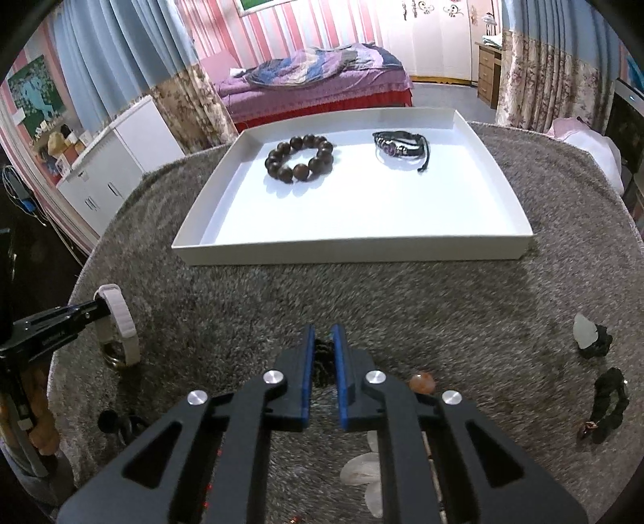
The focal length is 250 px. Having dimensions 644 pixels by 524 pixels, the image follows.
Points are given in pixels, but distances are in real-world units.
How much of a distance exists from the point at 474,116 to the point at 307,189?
2.482 metres

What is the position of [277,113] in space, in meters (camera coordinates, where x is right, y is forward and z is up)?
(-0.391, 1.859, 1.324)

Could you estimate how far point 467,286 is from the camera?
0.555 feet

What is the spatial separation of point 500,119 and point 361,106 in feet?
3.746

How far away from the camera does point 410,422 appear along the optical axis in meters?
0.052

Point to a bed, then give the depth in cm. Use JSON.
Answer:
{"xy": [314, 80], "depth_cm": 158.2}

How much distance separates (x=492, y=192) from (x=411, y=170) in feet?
0.312

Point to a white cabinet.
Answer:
[117, 161]

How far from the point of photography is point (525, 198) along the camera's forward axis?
0.202 meters

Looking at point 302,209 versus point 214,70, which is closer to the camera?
point 302,209

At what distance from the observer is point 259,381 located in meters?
0.070

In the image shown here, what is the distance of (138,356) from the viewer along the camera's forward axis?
17.7cm

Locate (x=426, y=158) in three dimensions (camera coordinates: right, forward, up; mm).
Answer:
(123, 257, 126)

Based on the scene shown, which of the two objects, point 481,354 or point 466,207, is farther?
point 466,207

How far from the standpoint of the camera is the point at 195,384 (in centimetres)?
16.8

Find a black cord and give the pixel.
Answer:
[591, 336]

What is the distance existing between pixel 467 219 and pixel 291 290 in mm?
174

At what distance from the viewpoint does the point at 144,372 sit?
18.1cm

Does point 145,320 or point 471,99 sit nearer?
point 145,320

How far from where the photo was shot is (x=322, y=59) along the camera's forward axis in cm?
173.3
